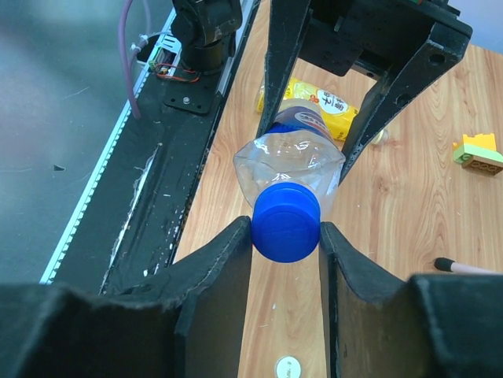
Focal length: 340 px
range to the label located at (x=293, y=120) from gripper tips	11.1 cm
range to the blue cap located at (x=286, y=209) from gripper tips	1.4 cm
range to the yellow bottle located at (x=337, y=112) from gripper tips	39.3 cm
